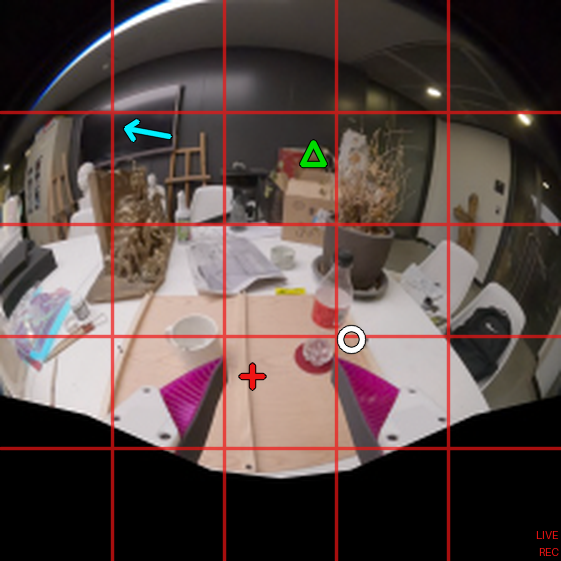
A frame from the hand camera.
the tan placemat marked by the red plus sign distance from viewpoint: 388 mm.
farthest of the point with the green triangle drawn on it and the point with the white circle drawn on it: The point with the green triangle drawn on it.
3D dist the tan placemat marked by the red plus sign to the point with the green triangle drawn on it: 2062 mm.
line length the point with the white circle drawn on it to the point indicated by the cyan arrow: 2817 mm.
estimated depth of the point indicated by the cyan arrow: 1465 mm.
